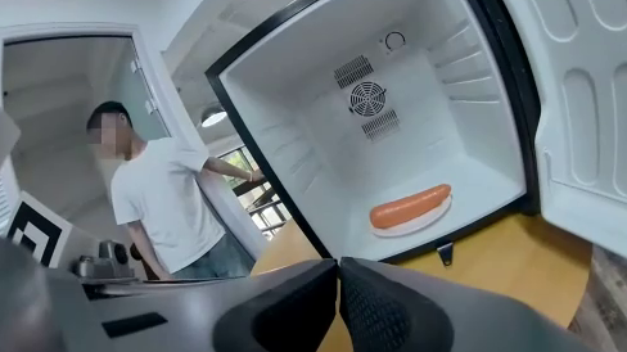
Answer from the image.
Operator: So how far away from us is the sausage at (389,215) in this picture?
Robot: about 38.2 cm
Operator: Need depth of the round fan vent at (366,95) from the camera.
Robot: about 46.0 cm
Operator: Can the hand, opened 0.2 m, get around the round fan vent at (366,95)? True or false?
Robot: true
